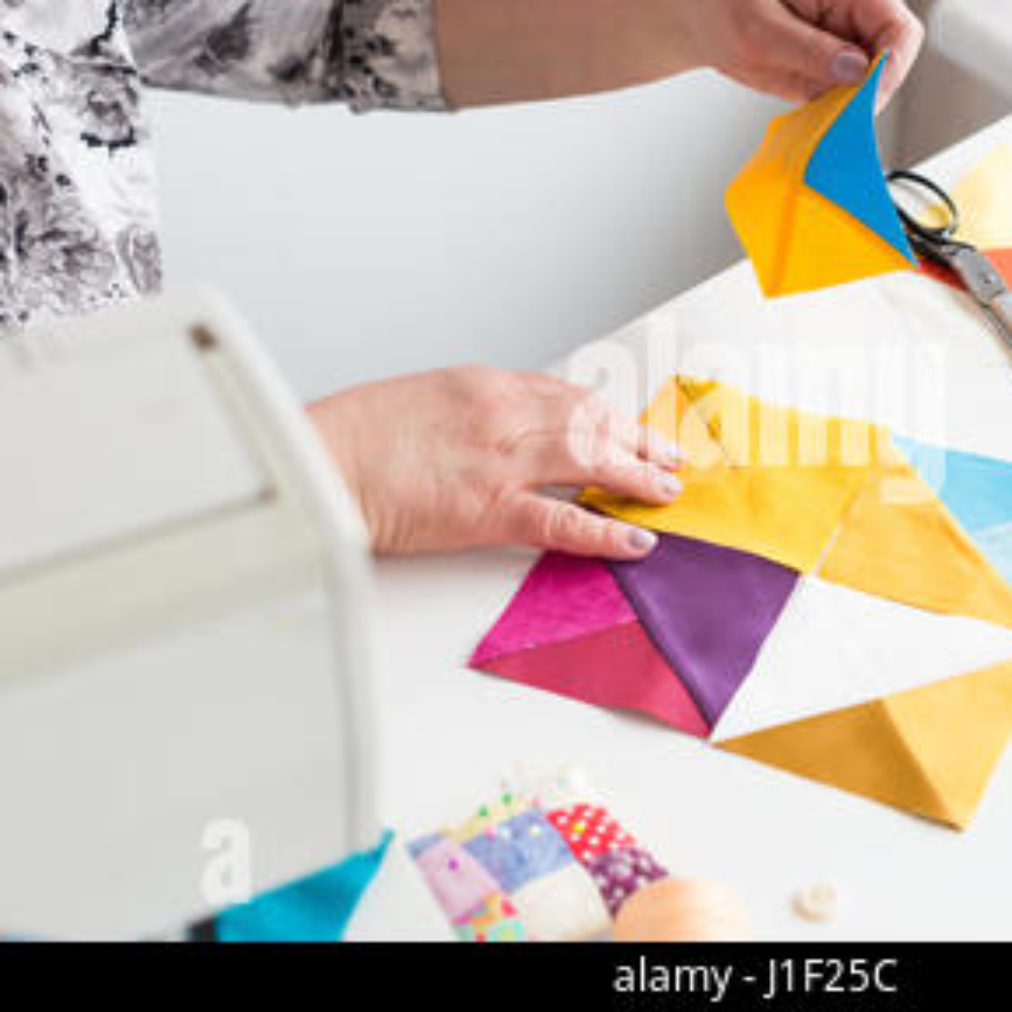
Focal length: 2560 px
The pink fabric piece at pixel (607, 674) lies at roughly 4 feet from the camera.
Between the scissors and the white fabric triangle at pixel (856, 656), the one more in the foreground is the white fabric triangle.
